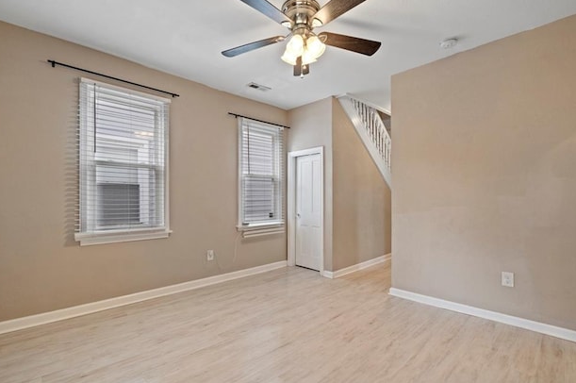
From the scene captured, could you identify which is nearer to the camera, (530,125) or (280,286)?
(530,125)

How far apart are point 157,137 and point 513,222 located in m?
3.86

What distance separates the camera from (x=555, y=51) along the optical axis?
8.04ft

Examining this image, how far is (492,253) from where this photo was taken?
108 inches

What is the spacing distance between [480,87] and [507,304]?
2106mm

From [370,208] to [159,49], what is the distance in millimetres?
3772

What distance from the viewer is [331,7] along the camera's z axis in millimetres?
1926

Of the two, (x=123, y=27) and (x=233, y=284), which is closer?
(x=123, y=27)

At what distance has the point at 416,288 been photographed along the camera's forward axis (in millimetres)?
3280

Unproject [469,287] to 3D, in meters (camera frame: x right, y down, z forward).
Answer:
(1.84, 0.97, 2.89)

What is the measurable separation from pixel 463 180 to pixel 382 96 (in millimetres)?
1975

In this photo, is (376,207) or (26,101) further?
(376,207)

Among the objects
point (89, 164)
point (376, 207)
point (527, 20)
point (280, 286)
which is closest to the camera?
point (527, 20)

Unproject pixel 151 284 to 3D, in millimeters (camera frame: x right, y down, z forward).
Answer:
(-1602, 1092, 3414)

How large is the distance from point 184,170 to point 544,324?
402 centimetres

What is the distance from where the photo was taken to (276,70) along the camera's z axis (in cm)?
344

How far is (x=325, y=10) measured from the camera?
1978 mm

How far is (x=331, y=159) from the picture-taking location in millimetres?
4304

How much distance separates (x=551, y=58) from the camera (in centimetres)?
247

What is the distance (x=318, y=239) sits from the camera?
4.51 meters

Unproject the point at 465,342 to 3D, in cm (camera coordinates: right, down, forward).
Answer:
(145, 123, 232)

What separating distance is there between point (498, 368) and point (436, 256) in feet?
4.18

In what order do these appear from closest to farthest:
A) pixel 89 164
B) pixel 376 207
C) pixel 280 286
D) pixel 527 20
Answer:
pixel 527 20 → pixel 89 164 → pixel 280 286 → pixel 376 207
